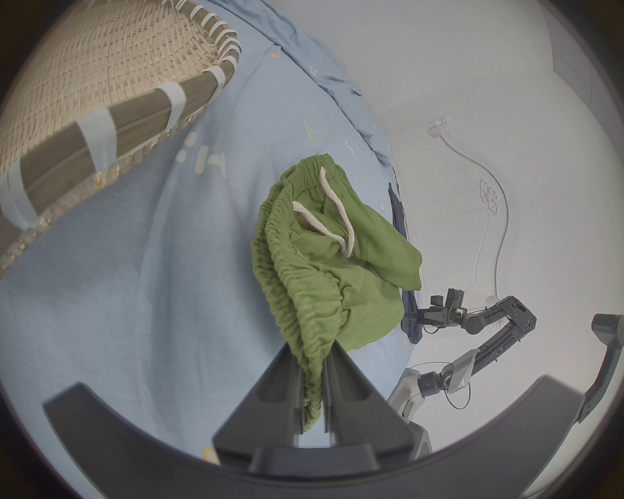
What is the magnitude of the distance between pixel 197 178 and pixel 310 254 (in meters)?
0.11

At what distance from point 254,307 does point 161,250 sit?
82 millimetres

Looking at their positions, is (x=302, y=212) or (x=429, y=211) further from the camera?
(x=429, y=211)

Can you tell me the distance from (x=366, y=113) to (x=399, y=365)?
3.138ft

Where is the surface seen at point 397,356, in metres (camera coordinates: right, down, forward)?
(0.250, 0.311, 0.409)

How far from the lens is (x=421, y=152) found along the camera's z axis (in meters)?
0.98

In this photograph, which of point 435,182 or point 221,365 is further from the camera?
point 435,182

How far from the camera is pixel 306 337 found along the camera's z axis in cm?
6.9

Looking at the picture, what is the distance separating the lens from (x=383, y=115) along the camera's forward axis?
1347mm

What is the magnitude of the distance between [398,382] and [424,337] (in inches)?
19.91

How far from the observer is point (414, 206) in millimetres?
974

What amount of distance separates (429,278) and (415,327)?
414 mm

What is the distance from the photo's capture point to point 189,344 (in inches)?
3.38

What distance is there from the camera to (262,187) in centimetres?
16.1

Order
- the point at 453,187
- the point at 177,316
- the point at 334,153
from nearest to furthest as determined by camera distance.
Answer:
the point at 177,316
the point at 334,153
the point at 453,187

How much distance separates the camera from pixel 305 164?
0.15 meters

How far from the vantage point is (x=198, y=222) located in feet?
0.35

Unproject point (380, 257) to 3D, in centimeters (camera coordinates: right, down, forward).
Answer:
(9.4, 1.0, 22.4)

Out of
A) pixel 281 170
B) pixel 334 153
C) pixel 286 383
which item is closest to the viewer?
pixel 286 383

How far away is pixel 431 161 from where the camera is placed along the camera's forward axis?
3.024 feet

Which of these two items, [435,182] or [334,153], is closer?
[334,153]

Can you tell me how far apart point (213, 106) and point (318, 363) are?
22.9 cm

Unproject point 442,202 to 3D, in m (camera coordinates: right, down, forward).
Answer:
(0.799, -0.291, 0.852)
